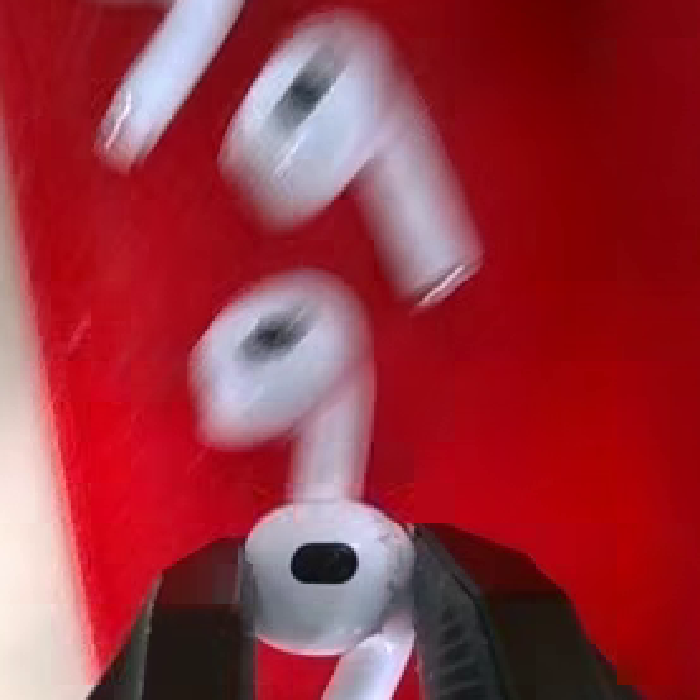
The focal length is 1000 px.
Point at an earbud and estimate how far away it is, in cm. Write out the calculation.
Location: (329, 117)
Edges: (269, 62), (458, 283)
Span in pixels = √((458 − 269)² + (283 − 62)²) = 291 px
Real span ≈ 3.8 cm
Depth = focal length × real span / span in pixels = 1000 × 3.8 / 291 = 13.1 cm
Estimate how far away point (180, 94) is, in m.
0.128
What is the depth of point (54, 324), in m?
0.131
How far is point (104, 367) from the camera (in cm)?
13.2
